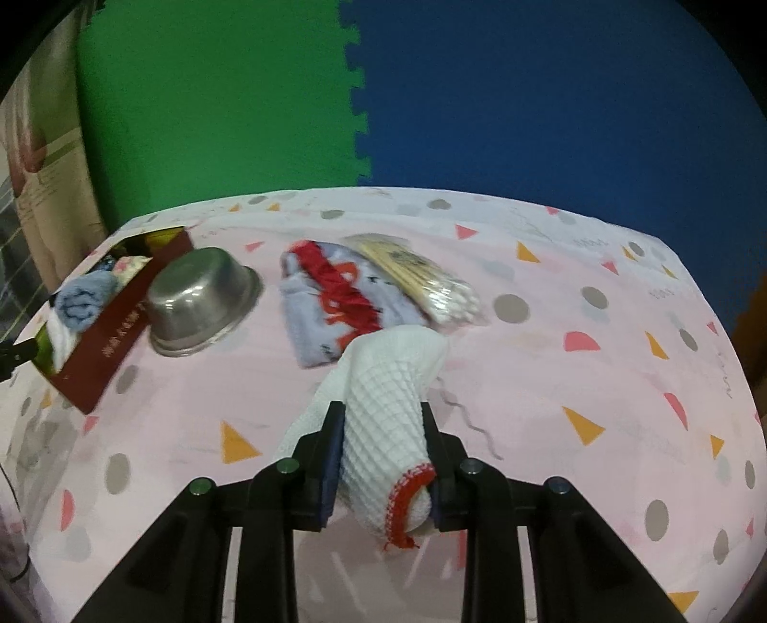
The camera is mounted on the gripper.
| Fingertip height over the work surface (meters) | 0.04 |
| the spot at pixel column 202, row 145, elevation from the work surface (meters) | 0.12 |
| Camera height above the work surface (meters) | 0.16 |
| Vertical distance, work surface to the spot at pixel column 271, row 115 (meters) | 0.14 |
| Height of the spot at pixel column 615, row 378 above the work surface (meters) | 0.00 |
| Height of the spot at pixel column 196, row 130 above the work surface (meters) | 0.15 |
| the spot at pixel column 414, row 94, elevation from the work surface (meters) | 0.15 |
